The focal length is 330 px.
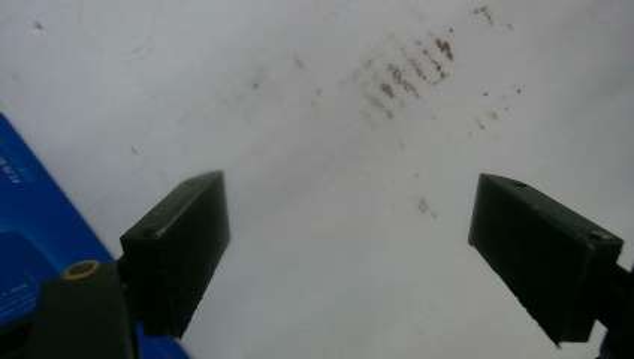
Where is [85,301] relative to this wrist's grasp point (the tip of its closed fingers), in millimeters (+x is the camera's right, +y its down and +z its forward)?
(-51, 14, -56)

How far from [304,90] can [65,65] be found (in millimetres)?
161

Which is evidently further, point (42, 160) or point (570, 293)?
point (42, 160)

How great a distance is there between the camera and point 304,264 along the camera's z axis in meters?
0.224

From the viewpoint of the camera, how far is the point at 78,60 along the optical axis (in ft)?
0.702

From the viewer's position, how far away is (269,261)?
0.224m

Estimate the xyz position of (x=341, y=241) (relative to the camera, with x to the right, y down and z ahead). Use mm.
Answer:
(17, 42, 222)

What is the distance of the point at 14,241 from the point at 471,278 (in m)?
0.276

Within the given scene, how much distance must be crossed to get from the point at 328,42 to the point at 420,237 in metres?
0.143

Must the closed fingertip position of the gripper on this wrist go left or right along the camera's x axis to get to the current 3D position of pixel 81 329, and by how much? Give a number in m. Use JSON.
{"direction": "left", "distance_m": 0.047}

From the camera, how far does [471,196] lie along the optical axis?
218 millimetres

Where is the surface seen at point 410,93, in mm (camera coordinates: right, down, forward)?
(61, -57, 212)

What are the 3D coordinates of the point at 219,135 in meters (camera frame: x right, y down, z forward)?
(-0.066, -0.030, 0.217)

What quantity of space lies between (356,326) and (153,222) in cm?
19.3

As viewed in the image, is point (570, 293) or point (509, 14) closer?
point (570, 293)

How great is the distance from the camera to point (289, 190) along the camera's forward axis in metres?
0.220

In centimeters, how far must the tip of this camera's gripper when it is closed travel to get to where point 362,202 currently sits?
10.8

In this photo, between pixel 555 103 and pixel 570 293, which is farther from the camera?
pixel 555 103

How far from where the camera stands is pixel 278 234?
0.730 feet

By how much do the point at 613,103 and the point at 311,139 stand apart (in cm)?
19.9

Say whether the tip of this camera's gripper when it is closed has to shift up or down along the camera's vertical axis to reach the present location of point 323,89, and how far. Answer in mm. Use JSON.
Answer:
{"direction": "up", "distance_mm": 67}

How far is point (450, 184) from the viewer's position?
21.7 centimetres

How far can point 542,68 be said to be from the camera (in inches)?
8.24

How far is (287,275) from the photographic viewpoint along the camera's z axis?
0.225 m

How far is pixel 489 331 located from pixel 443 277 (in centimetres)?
5.2
